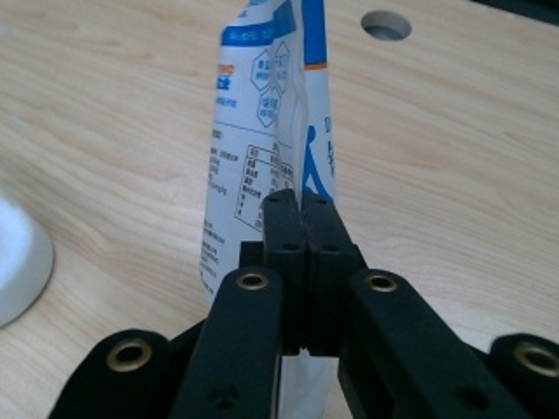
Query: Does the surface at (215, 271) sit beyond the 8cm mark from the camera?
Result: yep
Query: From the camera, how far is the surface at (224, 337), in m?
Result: 0.058m
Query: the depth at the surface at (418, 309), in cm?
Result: 6.6cm
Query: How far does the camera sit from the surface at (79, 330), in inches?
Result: 8.3in
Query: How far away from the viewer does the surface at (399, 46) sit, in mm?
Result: 358mm
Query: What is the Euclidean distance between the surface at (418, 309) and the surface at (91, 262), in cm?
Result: 21.9cm
